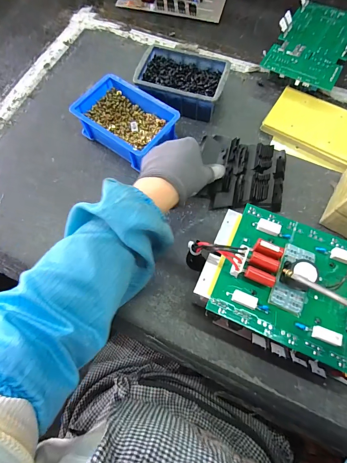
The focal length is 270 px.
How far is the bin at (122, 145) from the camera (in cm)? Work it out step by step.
Edges: (93, 86), (174, 139)
True size ~ 15.6 cm
Size in pixels = sqrt((174 - 93)**2 + (139 - 86)**2) = 97 px
Depth = focal length * true size / size in pixels = 270 * 15.6 / 97 = 43.4 cm
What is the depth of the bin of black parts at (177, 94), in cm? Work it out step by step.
Edges: (135, 69), (221, 93)
True size ~ 15.6 cm
Size in pixels = sqrt((221 - 135)**2 + (93 - 69)**2) = 89 px
Depth = focal length * true size / size in pixels = 270 * 15.6 / 89 = 47.3 cm
